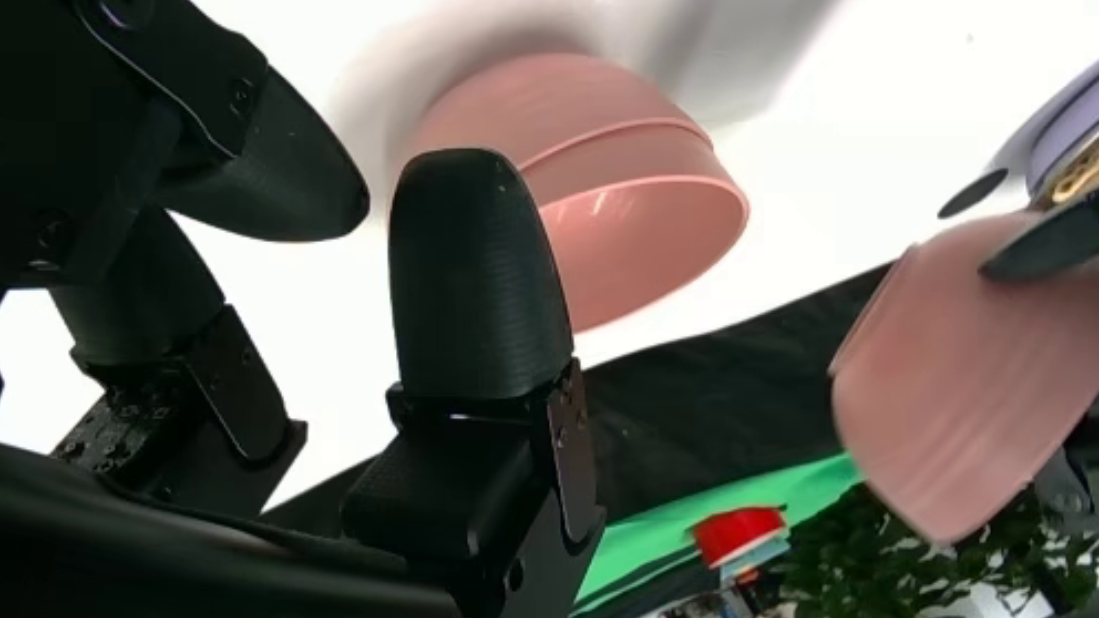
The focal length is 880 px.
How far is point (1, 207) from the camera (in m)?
0.070
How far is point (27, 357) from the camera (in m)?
0.325
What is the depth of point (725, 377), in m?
0.927
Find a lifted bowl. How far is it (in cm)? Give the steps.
Pixel: (991, 382)
Edges: (880, 283), (1081, 417)
Apparent size = √((1081 - 880)² + (417 - 283)²) = 242 px
True size ≈ 7.9 cm
Distance = focal length × true size / apparent size = 880 × 7.9 / 242 = 28.7 cm
